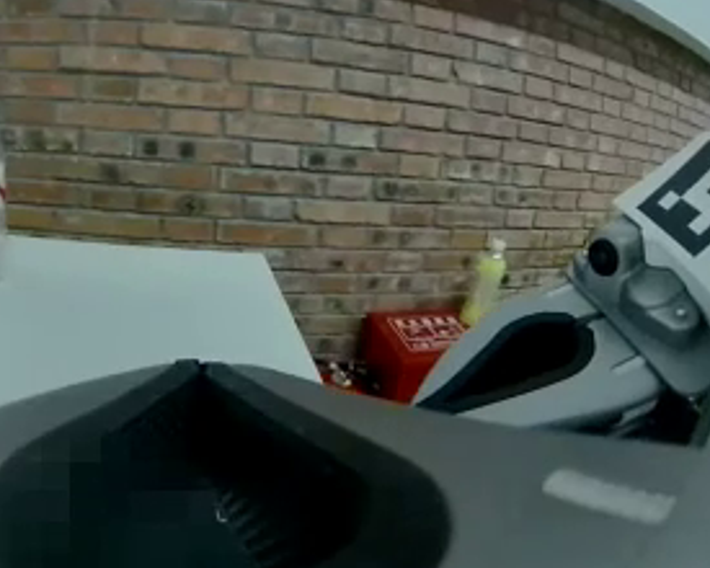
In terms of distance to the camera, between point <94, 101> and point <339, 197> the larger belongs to point <339, 197>.
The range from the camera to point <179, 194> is 29.0 inches.
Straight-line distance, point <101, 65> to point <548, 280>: 54.4 inches.
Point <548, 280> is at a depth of 51.4 inches.
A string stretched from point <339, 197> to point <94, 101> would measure 22.7 inches.
